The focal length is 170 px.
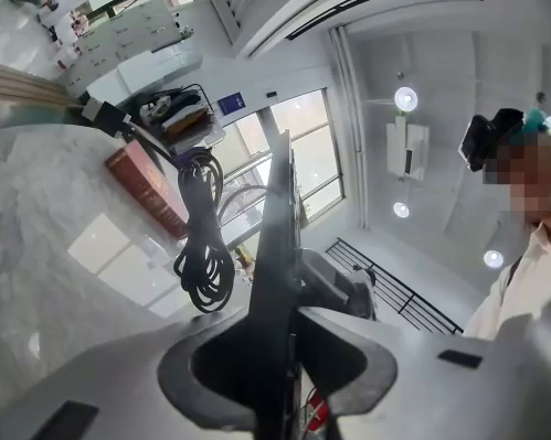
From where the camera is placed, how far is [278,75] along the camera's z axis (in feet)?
8.96

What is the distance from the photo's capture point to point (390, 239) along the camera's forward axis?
5.20 meters

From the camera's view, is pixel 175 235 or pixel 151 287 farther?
pixel 175 235

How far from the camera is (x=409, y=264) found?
171.09 inches

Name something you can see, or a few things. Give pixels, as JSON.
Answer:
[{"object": "keyboard", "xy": [276, 272]}]

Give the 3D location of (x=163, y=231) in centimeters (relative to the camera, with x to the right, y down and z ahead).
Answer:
(-26.3, 2.5, 35.1)

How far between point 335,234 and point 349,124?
11.657ft

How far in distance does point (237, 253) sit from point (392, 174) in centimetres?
513.0

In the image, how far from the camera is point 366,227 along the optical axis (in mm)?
5836

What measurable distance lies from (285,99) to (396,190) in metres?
4.27

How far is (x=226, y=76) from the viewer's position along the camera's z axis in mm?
2322

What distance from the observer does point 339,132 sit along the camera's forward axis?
166.21 inches

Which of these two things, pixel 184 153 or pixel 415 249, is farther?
pixel 415 249

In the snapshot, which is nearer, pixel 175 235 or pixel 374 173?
pixel 175 235

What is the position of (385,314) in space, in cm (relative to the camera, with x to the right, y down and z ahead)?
(285.0, 243.8, 346.7)

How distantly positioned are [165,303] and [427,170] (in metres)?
5.57

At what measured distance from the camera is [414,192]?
4.16 metres

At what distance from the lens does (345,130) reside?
4088 mm
